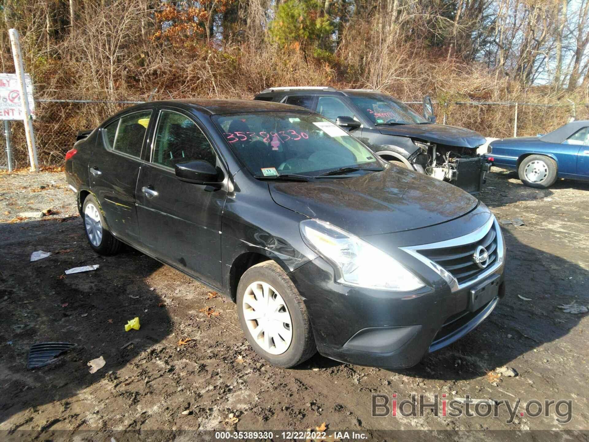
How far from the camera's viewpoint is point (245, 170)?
11.3ft

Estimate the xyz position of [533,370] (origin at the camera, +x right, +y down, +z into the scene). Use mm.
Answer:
(1717, 1073, 3213)

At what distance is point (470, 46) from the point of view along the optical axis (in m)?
25.5

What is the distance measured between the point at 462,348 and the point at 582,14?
28883 millimetres

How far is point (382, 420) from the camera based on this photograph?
2730 millimetres

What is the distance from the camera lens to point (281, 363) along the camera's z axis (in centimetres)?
312

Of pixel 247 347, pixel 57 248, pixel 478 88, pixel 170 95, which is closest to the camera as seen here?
pixel 247 347

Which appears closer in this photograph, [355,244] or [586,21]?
[355,244]

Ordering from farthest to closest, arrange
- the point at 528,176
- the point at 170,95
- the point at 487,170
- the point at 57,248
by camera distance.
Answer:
1. the point at 170,95
2. the point at 528,176
3. the point at 487,170
4. the point at 57,248

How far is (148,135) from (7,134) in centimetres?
766

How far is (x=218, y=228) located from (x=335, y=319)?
121cm

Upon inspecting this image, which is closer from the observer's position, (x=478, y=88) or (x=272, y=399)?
(x=272, y=399)

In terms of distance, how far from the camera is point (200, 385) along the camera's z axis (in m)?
3.01

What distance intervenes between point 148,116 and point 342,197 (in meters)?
2.29

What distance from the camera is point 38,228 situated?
21.0 ft

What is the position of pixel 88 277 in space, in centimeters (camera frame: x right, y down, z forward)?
(-218, 60, 473)

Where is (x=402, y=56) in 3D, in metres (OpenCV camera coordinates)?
(4.40, -6.68, 18.23)

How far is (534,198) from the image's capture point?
29.7ft

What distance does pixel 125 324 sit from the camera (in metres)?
3.78

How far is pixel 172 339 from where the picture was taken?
3562 mm

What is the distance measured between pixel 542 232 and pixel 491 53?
23696mm

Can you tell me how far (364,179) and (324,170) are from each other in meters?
0.34

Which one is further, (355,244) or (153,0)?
(153,0)
